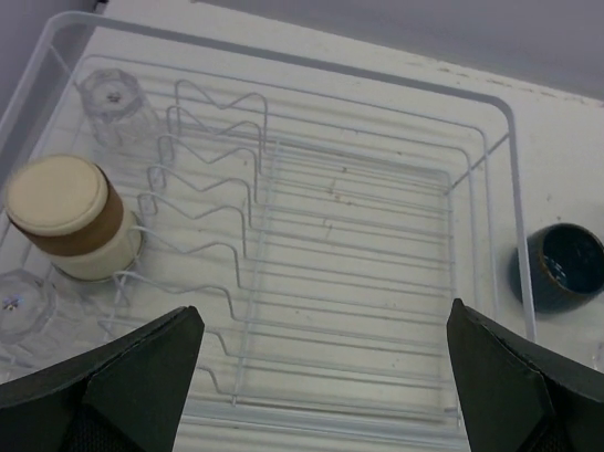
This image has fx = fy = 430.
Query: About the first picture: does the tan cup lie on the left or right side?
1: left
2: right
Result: 1
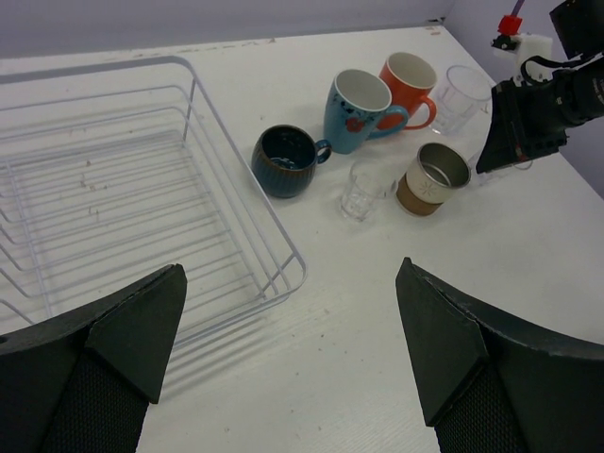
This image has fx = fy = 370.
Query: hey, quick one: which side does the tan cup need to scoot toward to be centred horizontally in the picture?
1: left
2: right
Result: 1
